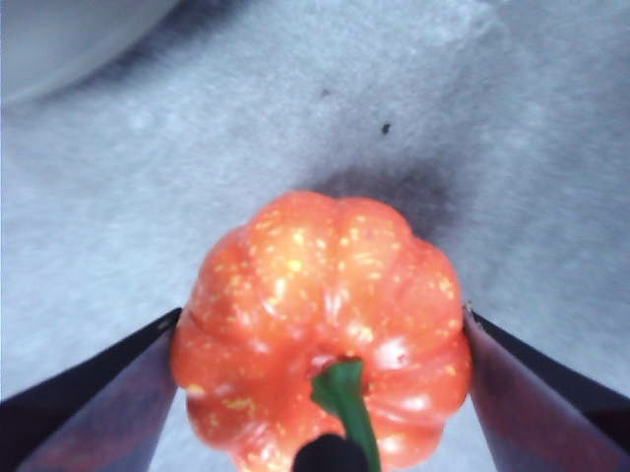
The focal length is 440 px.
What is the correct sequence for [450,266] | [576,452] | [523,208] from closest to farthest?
[576,452] < [450,266] < [523,208]

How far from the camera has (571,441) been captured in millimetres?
86

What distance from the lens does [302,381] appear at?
9.9 cm

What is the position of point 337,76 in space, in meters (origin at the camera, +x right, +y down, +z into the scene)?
(0.005, -0.055, 0.154)

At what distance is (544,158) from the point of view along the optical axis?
0.505 feet

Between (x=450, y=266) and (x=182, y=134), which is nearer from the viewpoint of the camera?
(x=450, y=266)

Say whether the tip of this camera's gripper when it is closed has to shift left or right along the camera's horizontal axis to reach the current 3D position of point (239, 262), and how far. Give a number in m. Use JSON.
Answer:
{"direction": "left", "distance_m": 0.019}

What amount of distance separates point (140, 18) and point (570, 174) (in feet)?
0.472

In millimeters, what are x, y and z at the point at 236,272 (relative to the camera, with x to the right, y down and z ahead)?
(-20, 9, 102)

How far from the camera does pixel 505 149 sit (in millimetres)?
154

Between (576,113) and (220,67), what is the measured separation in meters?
0.123

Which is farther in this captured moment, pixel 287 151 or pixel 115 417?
pixel 287 151

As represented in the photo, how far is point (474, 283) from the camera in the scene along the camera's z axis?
0.528 feet

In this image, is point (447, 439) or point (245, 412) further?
point (447, 439)

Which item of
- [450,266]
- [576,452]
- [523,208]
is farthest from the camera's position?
[523,208]

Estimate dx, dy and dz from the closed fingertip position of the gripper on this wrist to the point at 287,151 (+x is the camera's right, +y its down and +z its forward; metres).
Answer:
(-0.012, -0.056, 0.025)

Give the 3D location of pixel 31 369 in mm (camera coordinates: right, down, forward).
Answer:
(-116, 54, 177)

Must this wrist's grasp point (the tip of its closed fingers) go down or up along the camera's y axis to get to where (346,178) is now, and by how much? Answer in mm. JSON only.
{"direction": "up", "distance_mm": 46}

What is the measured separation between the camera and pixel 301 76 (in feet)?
0.509

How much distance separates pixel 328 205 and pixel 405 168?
0.055 metres

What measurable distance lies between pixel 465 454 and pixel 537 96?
0.133 meters

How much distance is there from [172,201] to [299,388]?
0.095 metres

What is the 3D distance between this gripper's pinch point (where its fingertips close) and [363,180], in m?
0.054

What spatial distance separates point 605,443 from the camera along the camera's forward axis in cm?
7.8

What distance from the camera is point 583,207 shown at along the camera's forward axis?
15.5cm

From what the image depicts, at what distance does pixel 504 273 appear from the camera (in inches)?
6.30

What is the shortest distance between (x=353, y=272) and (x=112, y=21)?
9.0cm
